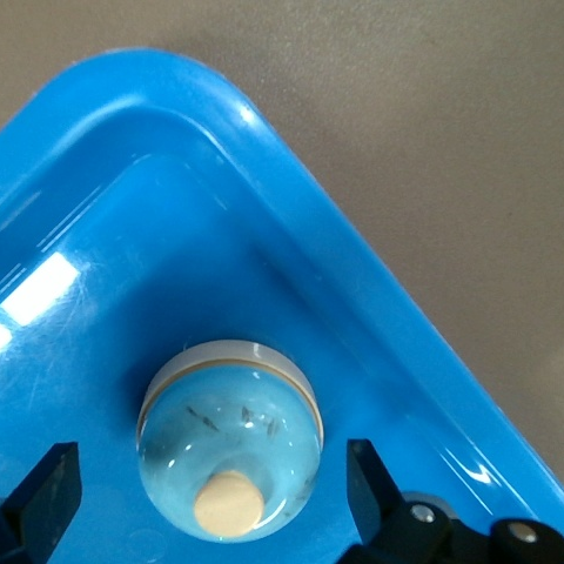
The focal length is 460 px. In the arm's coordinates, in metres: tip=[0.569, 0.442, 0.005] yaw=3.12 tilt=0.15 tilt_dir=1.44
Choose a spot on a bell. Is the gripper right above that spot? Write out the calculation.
Bell: pixel (230, 440)
Where the gripper would land: (212, 449)
Offset right in the picture ≈ 0.008 m
Offset up in the picture ≈ 0.022 m
Picture right, in the arm's axes = (cos(yaw), sin(yaw)) = (cos(3.12), sin(3.12)) = (-1.000, 0.022)
Picture up, in the arm's axes = (-sin(yaw), cos(yaw)) = (-0.022, -1.000)
Move = offset right · picture right + offset up · picture up = 0.008 · (-1.000, 0.022) + 0.022 · (-0.022, -1.000) = (-0.008, -0.022) m
Goal = tip + move = (0.569, 0.442) + (-0.008, -0.022) = (0.561, 0.420) m
Distance to move = √((-0.008)² + (-0.022)²) = 0.023 m
Lined up (within 0.02 m)? 0.023 ≥ 0.02, so no
